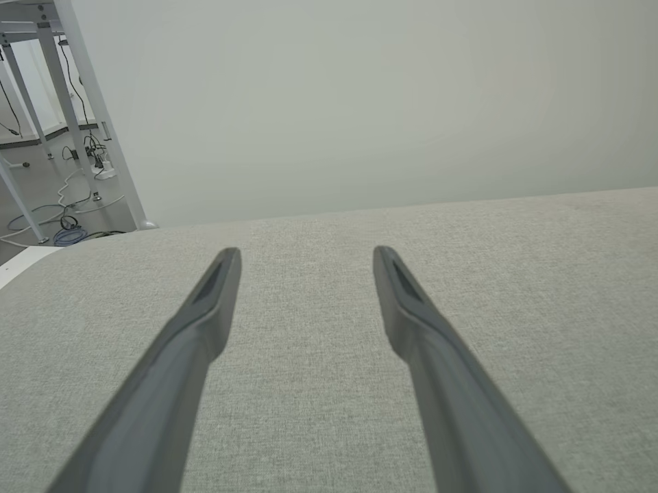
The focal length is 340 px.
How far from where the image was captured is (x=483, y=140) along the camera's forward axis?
630 mm

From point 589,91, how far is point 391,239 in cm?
51.7

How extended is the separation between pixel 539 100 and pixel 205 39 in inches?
22.51

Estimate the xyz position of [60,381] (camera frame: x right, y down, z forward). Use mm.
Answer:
(-196, 100, 223)

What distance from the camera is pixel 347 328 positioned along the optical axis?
25.6cm

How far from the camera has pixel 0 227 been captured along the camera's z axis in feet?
4.004

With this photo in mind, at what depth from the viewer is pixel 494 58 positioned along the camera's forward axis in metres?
0.553

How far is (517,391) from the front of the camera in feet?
0.700

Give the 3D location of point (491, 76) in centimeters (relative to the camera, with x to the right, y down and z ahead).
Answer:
(26.8, -28.4, 56.8)

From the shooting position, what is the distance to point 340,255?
1.099ft

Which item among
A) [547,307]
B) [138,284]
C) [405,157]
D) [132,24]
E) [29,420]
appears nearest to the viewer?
[29,420]

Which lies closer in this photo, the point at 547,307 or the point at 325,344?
the point at 325,344

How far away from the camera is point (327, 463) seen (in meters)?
0.182

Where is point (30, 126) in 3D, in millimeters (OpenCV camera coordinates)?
(-2007, -812, 1966)

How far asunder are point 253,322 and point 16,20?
4.450 feet

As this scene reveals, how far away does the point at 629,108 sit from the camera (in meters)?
0.616

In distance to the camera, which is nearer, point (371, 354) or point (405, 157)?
point (371, 354)

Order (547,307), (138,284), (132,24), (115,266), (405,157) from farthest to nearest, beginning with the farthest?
1. (405,157)
2. (132,24)
3. (115,266)
4. (138,284)
5. (547,307)

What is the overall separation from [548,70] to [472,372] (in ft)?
2.239

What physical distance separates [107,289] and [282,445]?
0.238m

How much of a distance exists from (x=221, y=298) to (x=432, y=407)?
0.052 m

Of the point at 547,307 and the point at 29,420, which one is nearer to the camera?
the point at 29,420

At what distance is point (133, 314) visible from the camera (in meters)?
0.276
